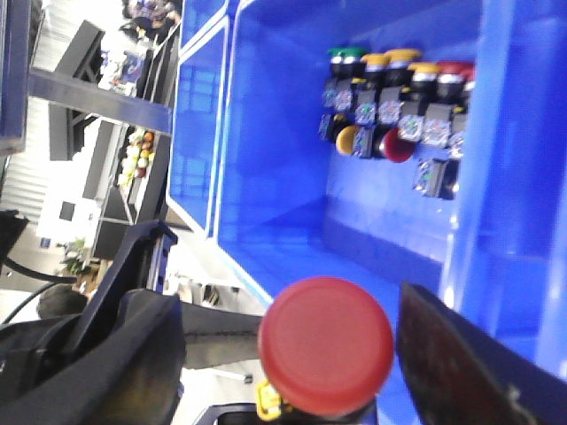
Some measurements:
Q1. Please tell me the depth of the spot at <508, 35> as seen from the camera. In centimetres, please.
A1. 18.8 centimetres

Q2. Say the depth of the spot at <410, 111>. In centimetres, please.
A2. 43.7 centimetres

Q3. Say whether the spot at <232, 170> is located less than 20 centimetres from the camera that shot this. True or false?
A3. false

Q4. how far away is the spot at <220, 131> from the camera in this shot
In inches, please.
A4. 23.8 inches

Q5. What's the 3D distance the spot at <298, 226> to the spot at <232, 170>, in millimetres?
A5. 128 millimetres

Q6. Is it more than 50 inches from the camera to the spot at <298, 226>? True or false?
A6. false

